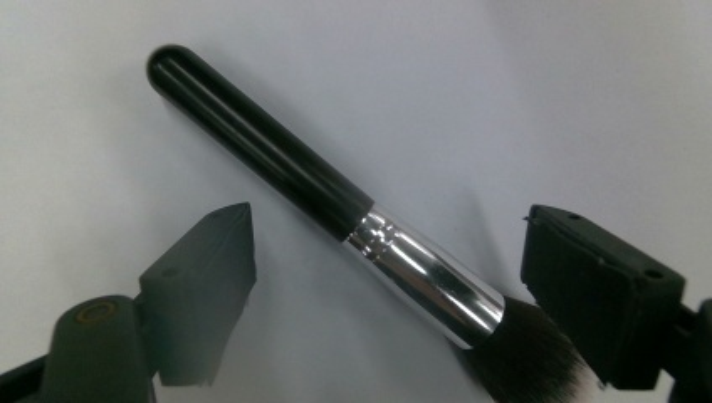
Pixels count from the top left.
- the silver ferrule actual length: 5.1 cm
- breadth of the silver ferrule: 1.9 cm
